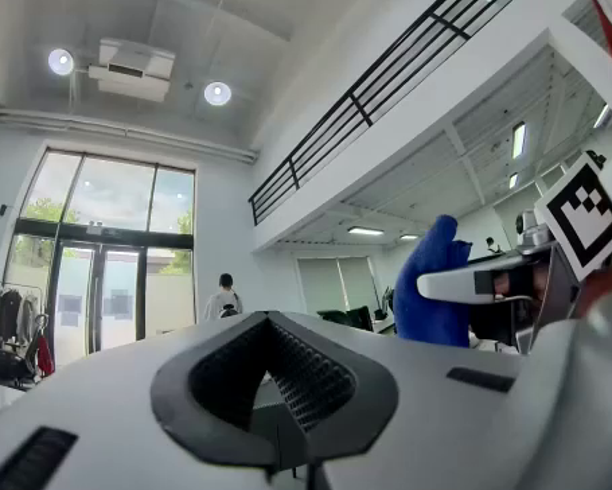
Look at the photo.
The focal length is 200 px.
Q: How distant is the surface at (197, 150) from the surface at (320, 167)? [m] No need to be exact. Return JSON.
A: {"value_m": 3.0}
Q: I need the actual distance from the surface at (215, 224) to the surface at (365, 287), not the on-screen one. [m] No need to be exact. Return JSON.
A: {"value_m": 5.0}
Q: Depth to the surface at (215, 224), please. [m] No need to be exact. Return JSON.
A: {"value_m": 4.0}
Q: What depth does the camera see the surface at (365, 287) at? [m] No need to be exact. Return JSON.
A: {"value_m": 6.7}
